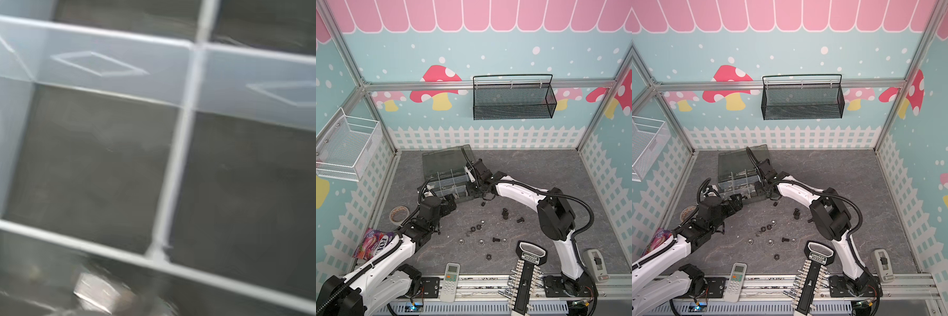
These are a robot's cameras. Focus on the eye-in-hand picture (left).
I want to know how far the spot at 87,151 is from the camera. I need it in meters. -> ~0.19 m
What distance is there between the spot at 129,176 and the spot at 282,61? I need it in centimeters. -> ~8 cm
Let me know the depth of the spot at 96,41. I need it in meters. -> ~0.15 m
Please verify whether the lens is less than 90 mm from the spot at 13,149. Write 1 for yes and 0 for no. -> 0
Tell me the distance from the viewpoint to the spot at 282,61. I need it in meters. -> ~0.14 m
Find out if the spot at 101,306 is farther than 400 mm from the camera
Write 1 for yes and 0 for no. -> 0
